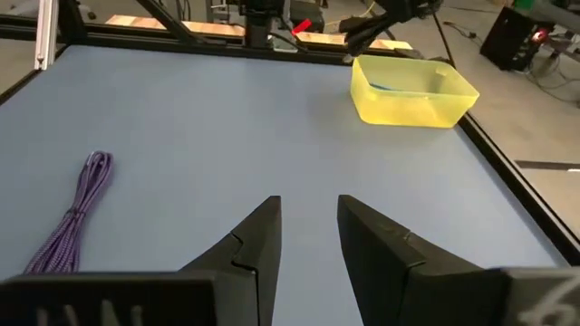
Measured from the camera, the point at (235, 211) is 32.5 centimeters away.
Measured in 3D, the distance from the point at (538, 160) to the point at (277, 213) is 230.6 centimeters.
The photo places the point at (490, 167) at a depth of 43.0 centimeters.
Between the point at (277, 213) and the point at (412, 231), the lens is nearest to the point at (277, 213).
Judging by eye, the point at (458, 66) is 272.3 centimeters from the camera.
Measured in 3D, the distance from the point at (235, 211) to the point at (412, 231) is 20.1 centimeters.
As the crow flies, the point at (490, 167) to the point at (21, 41) is 85.2 centimeters.
The photo places the point at (538, 160) at a depth of 179.1 centimeters.
